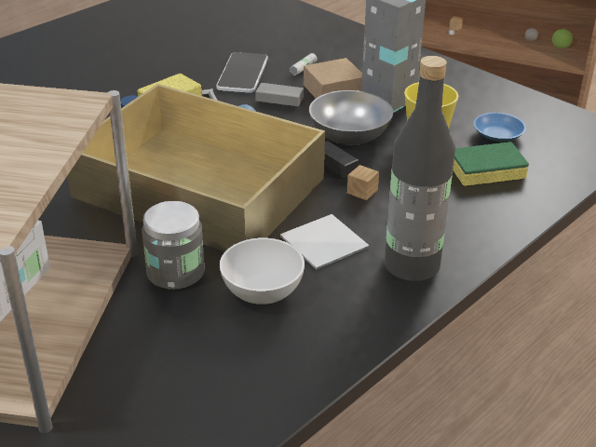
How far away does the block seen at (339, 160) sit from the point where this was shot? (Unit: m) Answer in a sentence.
The camera sees the block seen at (339, 160) at a depth of 1.42 metres.

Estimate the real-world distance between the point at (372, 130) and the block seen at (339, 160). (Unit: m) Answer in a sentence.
The real-world distance between the point at (372, 130) and the block seen at (339, 160) is approximately 0.08 metres.

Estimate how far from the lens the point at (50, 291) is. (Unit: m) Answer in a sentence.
Along the camera's viewing axis, the point at (50, 291) is 1.18 metres out.

